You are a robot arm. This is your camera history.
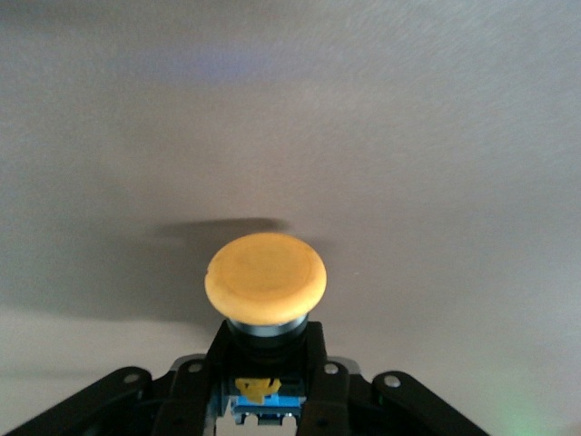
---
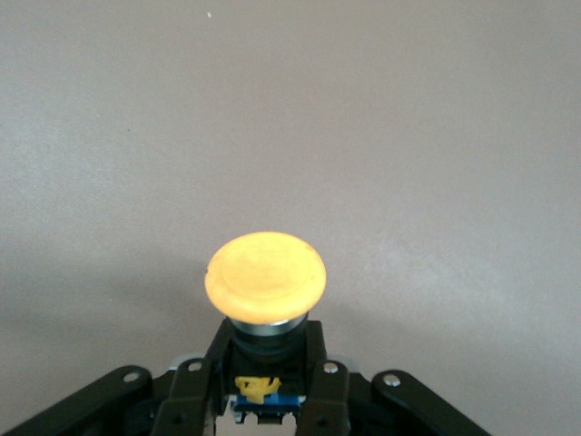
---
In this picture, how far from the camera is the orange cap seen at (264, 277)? 109 mm
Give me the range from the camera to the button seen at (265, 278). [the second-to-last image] 112 mm
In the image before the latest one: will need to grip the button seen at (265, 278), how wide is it 37 mm
